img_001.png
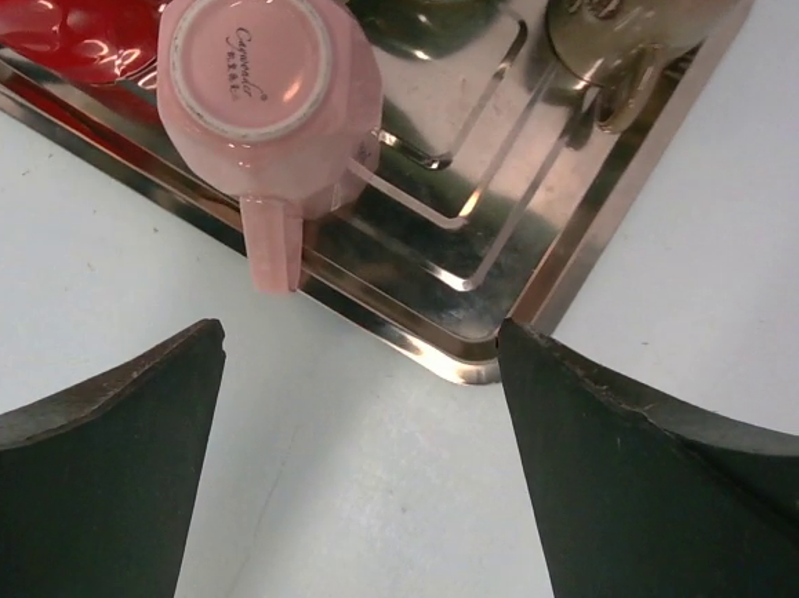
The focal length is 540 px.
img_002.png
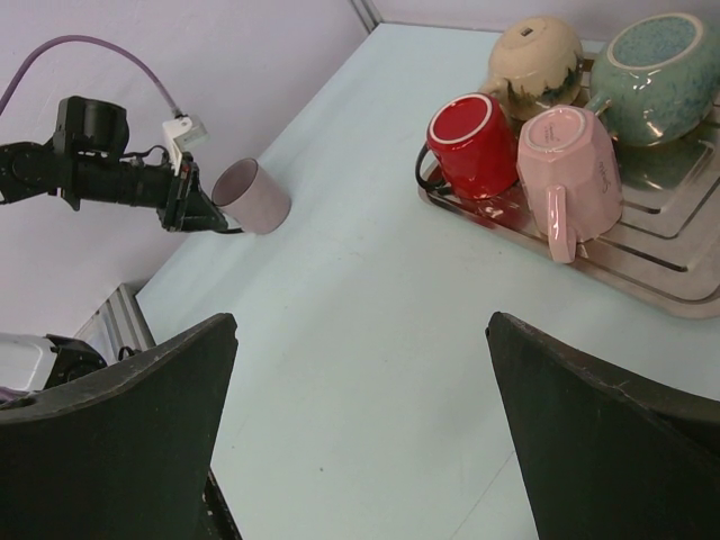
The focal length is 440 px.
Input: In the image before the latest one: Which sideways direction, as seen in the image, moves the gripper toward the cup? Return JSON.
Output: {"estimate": "left"}
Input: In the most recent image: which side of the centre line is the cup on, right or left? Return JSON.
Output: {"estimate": "right"}
